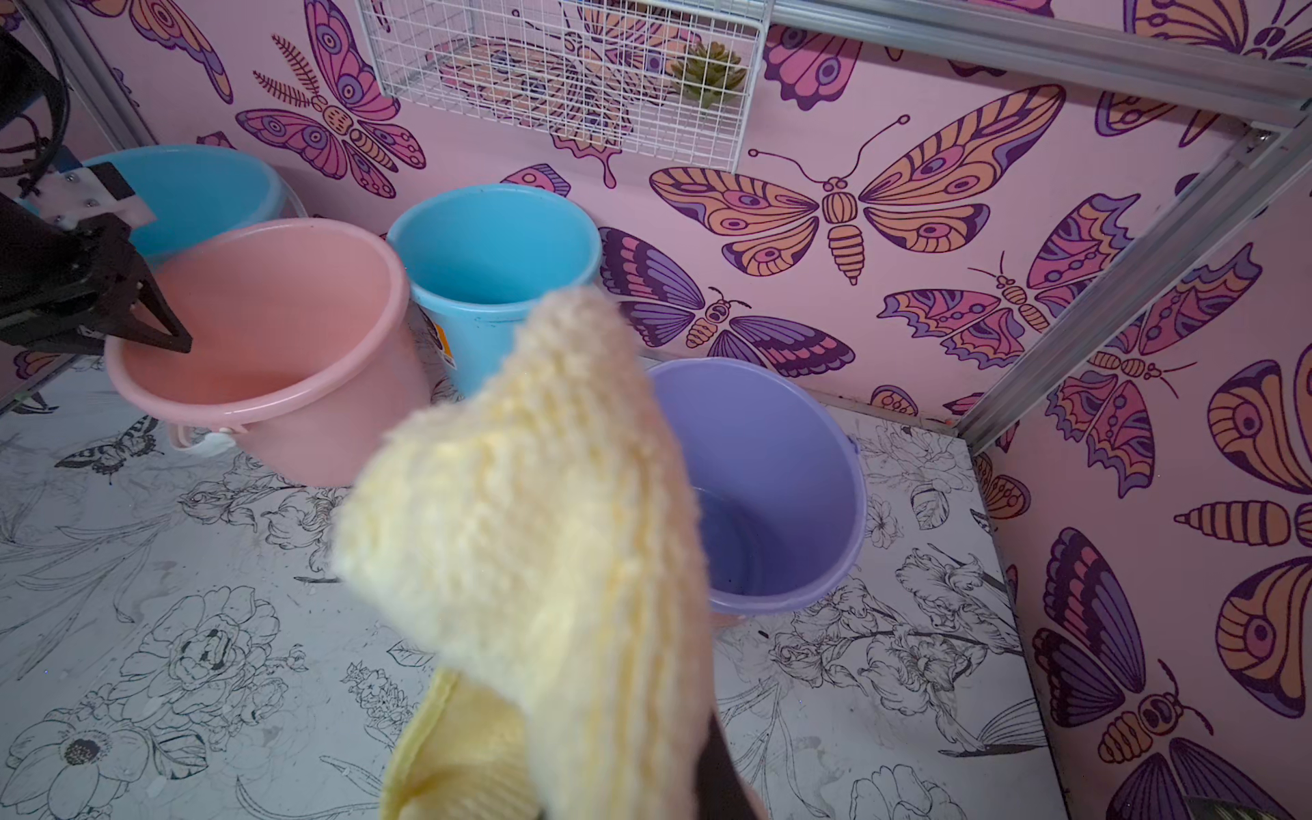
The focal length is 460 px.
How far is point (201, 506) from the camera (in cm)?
46.9
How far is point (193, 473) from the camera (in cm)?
48.9
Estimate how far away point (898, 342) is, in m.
0.591
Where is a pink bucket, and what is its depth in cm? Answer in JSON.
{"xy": [257, 275], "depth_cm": 42.7}
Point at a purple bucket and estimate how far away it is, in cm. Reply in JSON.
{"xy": [767, 451], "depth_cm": 44.9}
